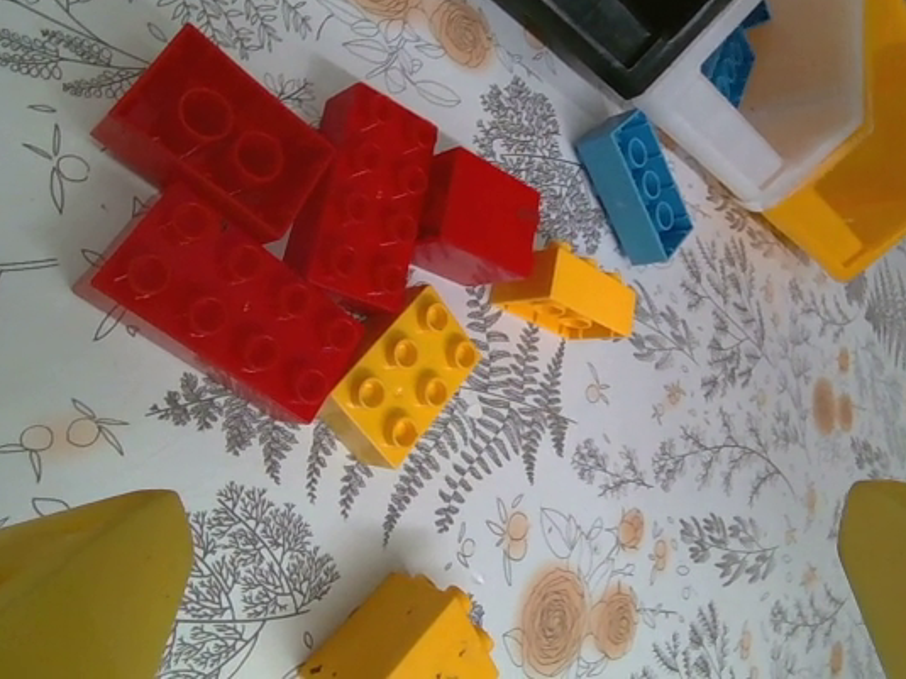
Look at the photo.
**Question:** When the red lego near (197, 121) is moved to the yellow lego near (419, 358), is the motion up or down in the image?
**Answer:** down

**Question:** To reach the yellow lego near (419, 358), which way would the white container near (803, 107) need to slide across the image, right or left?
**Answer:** left

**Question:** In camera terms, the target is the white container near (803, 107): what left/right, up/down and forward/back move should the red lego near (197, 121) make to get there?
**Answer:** 23.4 centimetres right, 5.1 centimetres up and 18.6 centimetres forward

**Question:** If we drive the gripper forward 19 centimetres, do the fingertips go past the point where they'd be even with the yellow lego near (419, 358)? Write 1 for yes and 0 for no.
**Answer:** 1

